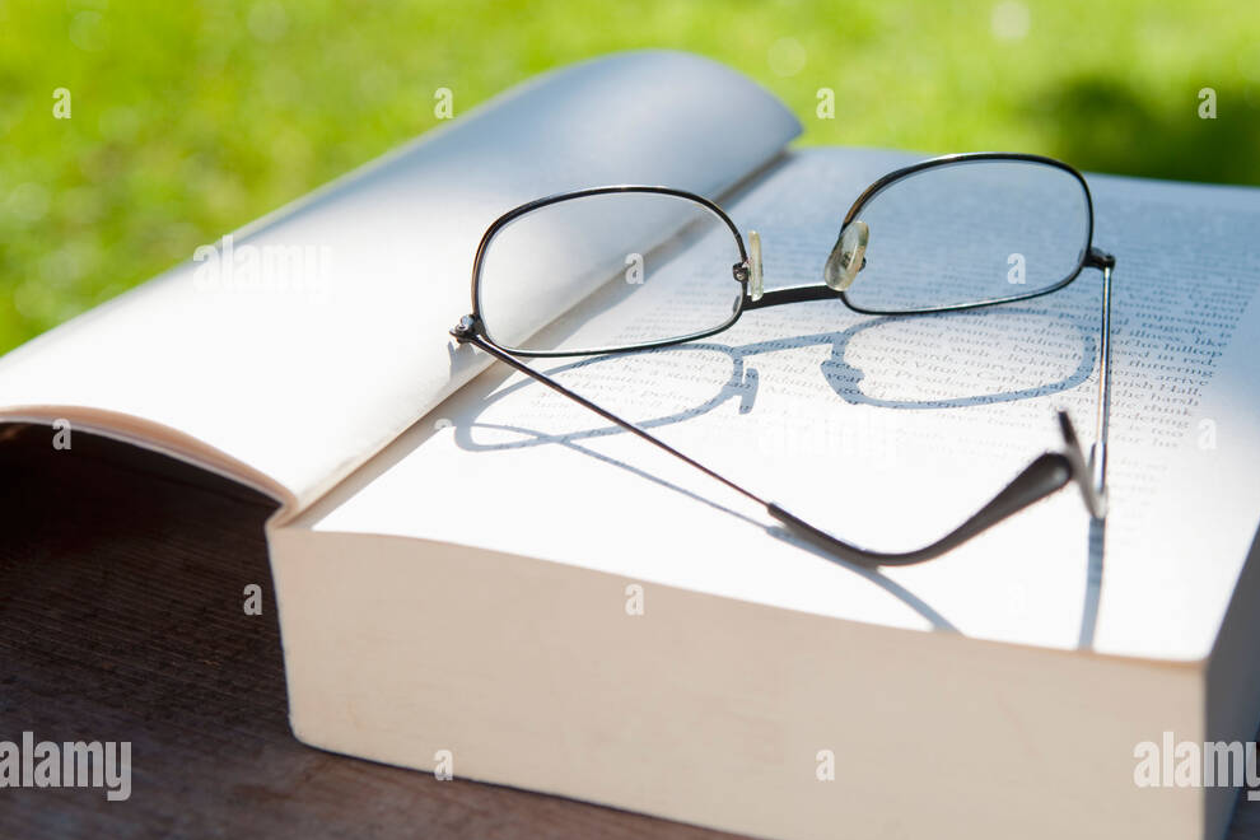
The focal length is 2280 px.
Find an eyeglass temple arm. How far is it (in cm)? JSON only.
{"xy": [971, 528], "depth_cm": 41.1}
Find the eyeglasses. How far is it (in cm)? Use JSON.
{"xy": [867, 267], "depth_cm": 54.6}
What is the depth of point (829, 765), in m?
0.41
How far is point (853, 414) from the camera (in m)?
0.47
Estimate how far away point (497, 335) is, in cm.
48.9
